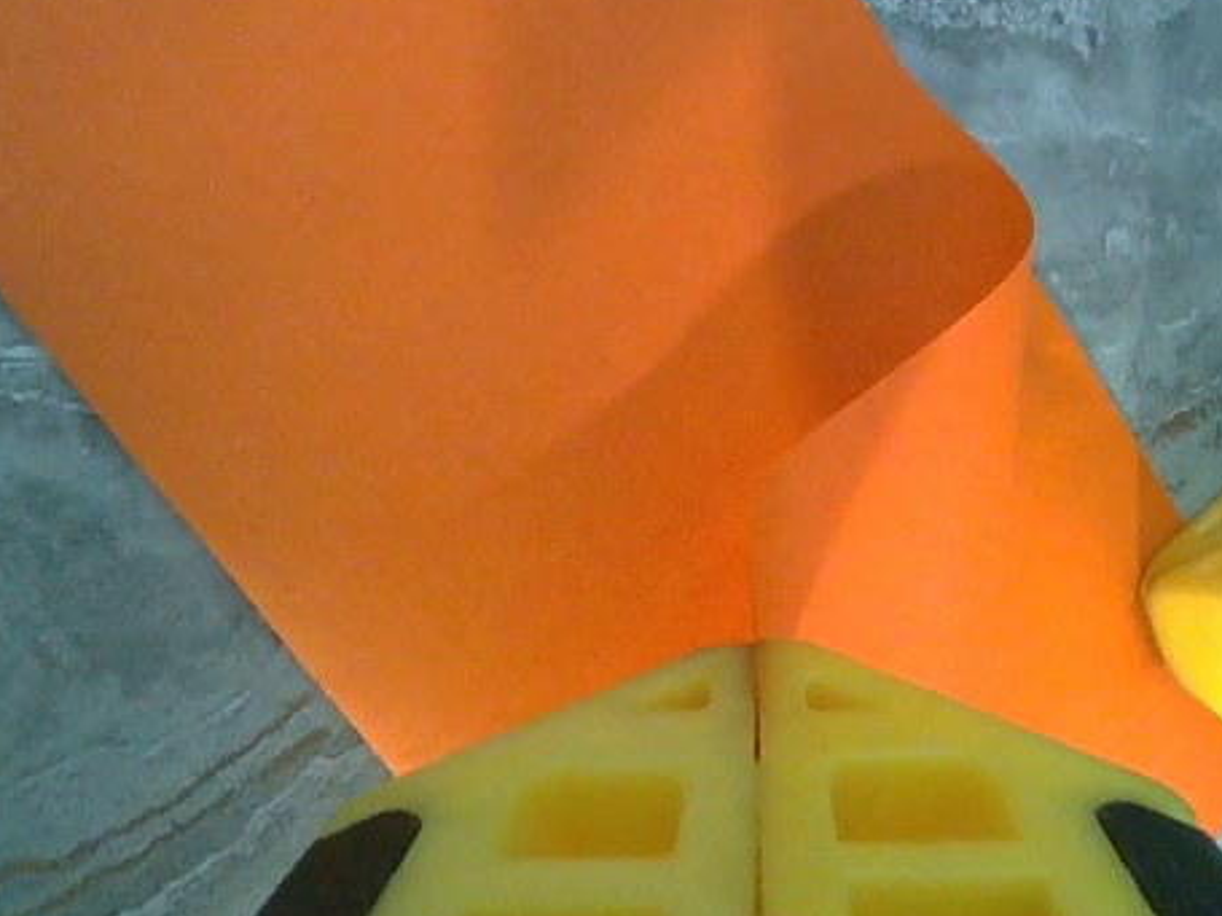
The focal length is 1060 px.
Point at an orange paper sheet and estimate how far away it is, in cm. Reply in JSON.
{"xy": [374, 49], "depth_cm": 10.8}
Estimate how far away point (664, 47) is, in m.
0.123
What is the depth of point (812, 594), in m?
0.123
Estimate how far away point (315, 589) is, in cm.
10.0
